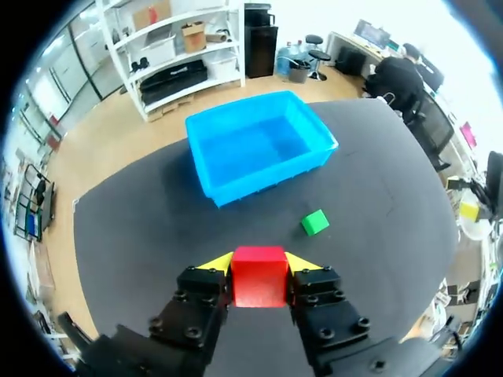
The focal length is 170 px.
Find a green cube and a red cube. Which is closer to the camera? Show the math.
Green cube: at (314, 222), depth ≈ 23.9 cm
Red cube: at (259, 275), depth ≈ 8.4 cm
Depths: 8.4 < 23.9
Closer: red cube
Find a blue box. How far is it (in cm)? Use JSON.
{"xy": [259, 177], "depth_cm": 23.2}
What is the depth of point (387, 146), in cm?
35.6
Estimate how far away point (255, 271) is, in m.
0.084
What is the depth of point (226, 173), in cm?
29.5
